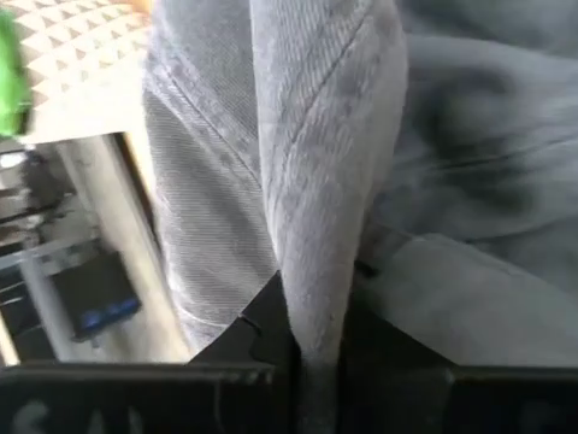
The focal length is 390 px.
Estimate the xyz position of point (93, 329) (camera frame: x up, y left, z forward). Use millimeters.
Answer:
(-794, 1383, 2636)

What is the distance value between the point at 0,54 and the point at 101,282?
8.980 feet

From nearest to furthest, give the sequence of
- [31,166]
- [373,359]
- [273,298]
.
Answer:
1. [373,359]
2. [273,298]
3. [31,166]

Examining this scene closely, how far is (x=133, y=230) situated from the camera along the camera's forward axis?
2539mm

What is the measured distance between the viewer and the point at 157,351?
9.237 feet

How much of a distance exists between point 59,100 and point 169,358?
8.946 feet

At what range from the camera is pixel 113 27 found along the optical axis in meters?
0.35

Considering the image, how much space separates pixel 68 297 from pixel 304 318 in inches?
117.19

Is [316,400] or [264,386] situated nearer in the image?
[264,386]

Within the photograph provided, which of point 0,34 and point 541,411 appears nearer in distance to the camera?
point 541,411

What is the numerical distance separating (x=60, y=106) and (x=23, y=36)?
0.06 meters

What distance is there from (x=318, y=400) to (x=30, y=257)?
3.21m

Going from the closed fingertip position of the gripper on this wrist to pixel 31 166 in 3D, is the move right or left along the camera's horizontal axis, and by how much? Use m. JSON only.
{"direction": "left", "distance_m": 2.062}

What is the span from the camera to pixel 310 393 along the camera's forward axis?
72 millimetres

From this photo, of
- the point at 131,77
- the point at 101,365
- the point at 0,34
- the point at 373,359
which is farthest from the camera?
the point at 131,77

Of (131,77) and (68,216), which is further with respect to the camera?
(68,216)

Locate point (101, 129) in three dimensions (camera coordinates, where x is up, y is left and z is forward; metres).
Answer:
(0.087, 0.187, 0.375)

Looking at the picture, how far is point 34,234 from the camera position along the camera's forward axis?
3.28 metres

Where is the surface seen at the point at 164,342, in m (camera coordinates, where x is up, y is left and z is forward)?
(-0.892, 0.887, 2.691)

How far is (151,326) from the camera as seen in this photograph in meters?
2.76

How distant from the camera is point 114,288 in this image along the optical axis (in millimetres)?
2748

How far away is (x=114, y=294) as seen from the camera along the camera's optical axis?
8.987 ft

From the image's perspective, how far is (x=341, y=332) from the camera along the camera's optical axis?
0.07 metres

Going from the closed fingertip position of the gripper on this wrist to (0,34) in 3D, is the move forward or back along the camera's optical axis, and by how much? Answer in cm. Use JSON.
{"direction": "forward", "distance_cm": 17.3}

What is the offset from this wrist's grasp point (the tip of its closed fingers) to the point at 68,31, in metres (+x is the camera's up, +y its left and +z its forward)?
(0.177, 0.189, 0.205)

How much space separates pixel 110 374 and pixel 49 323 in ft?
10.09

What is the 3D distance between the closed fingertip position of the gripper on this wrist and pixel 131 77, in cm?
32.8
